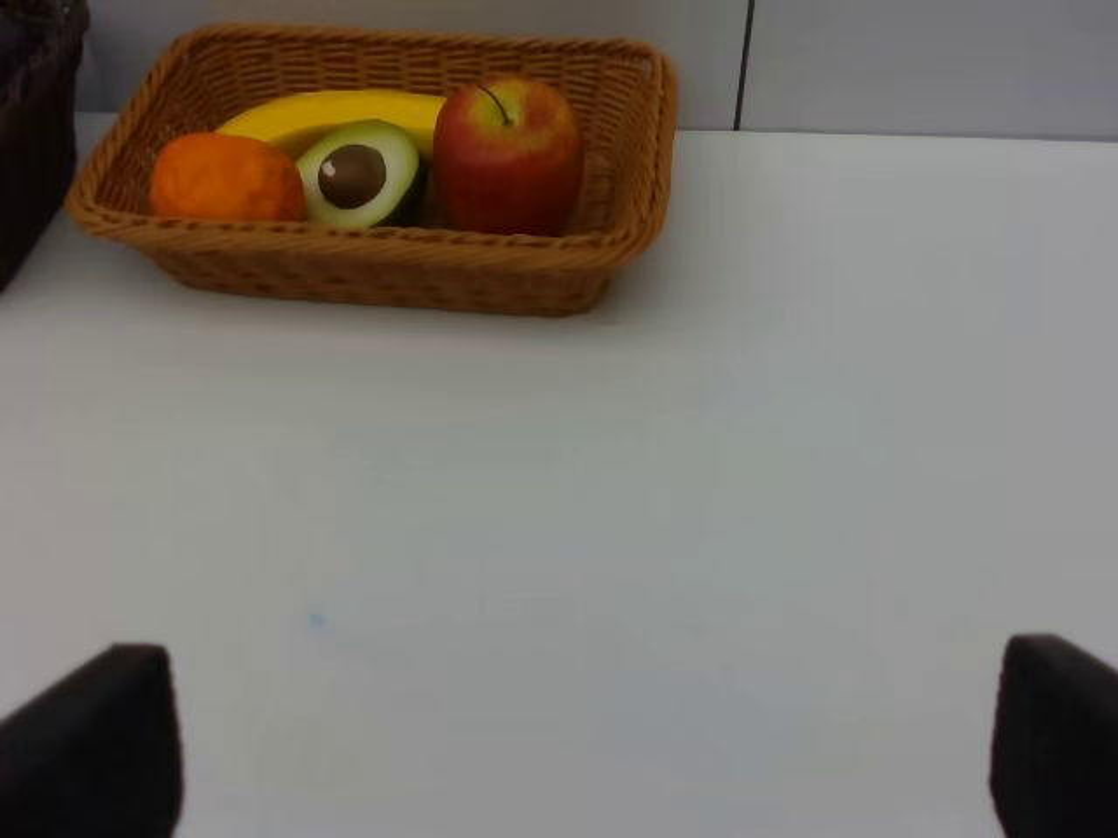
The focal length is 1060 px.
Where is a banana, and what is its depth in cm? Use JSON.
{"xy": [334, 114], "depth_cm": 61.0}
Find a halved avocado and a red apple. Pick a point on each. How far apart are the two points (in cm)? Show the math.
Halved avocado: at (358, 171), depth ≈ 57.3 cm
Red apple: at (509, 156), depth ≈ 54.2 cm
Offset across the image ≈ 8.2 cm
Depth offset = 57.3 − 54.2 = 3.1 cm
Distance = √(offset across the image² + depth offset²) = √(8.2² + 3.1²) = 8.8 cm
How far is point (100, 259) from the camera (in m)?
0.60
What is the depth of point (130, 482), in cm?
49.1
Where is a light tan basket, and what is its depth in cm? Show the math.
Pixel: (376, 278)
Opposite edges: (90, 157), (671, 181)
Span in pixels = √((671 − 90)² + (181 − 157)²) = 581 px
Actual span ≈ 29.8 cm
Depth = focal length × actual span ÷ span in pixels = 1060 × 29.8 ÷ 581 = 54.4 cm
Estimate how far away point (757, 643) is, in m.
0.44
